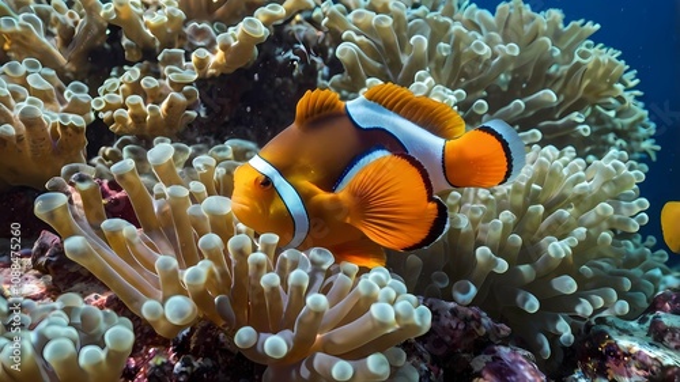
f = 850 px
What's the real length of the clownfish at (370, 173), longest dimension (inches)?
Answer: 3.4 in
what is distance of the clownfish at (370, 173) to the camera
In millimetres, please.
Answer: 238 mm
